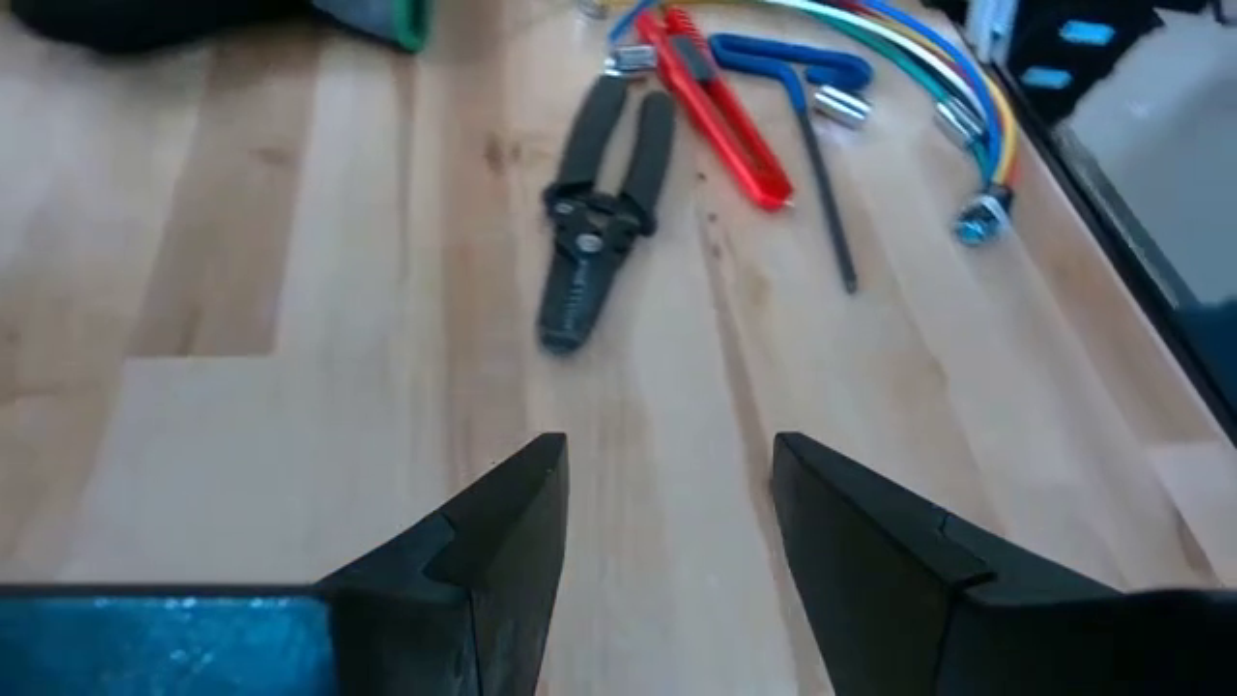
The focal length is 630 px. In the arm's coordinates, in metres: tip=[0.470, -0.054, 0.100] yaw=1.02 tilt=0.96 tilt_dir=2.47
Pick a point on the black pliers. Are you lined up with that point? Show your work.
Black pliers: at (600, 219)
Where the gripper would land if it went straight down: (599, 600)
Gap right in the picture ≈ -0.005 m
Gap up in the picture ≈ 0.152 m
Picture right, in the arm's axes = (cos(yaw), sin(yaw)) = (cos(1.02), sin(1.02)) = (0.523, 0.852)
Picture up, in the arm's axes = (-sin(yaw), cos(yaw)) = (-0.852, 0.523)
Move = gap right × picture right + gap up × picture up = -0.005 × (0.523, 0.852) + 0.152 × (-0.852, 0.523) = (-0.132, 0.075) m
Goal = tip + move = (0.470, -0.054) + (-0.132, 0.075) = (0.338, 0.021) m
Distance to move = √((-0.132)² + 0.075²) = 0.152 m
Lined up (within 0.02 m)? 0.152 ≥ 0.02, so no
